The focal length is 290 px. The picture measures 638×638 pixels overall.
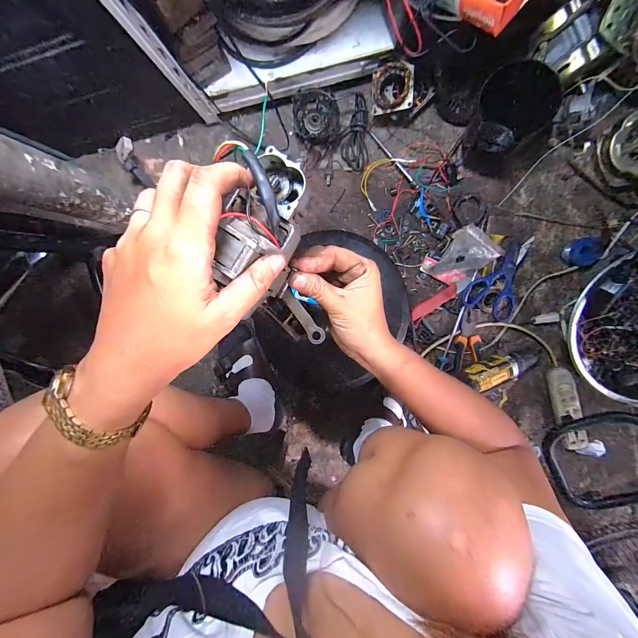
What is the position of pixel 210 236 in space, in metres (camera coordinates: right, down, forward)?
(-0.064, -0.049, 0.168)

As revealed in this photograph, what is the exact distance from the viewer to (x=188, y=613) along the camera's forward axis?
20.6 centimetres

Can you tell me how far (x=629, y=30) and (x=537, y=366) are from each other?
556 millimetres

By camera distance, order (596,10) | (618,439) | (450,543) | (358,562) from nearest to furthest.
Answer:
(450,543) < (358,562) < (596,10) < (618,439)

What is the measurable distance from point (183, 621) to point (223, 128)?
2.441 ft

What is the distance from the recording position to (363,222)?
0.610 meters

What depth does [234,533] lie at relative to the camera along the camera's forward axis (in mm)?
324

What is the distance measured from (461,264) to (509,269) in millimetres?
98

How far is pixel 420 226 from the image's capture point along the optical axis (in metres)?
0.599

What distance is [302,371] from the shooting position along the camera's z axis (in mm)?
691

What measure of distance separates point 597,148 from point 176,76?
749mm

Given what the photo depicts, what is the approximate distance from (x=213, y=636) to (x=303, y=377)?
51.7 centimetres

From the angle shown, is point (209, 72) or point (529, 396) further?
point (529, 396)

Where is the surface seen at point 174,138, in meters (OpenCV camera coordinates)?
(-0.317, -0.397, 0.630)

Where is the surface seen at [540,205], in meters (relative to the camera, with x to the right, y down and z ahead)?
(0.456, -0.233, 0.590)

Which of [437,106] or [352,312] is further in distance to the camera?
[437,106]

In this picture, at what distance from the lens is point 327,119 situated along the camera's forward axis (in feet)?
1.808

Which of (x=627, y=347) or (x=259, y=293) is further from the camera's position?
(x=627, y=347)

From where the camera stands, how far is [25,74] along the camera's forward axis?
1.380 ft

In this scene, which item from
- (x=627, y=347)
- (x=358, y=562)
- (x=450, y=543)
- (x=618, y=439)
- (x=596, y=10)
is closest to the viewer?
(x=450, y=543)

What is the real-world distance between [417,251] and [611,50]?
40.0 cm

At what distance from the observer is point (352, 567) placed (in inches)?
8.77

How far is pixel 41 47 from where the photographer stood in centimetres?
39.6
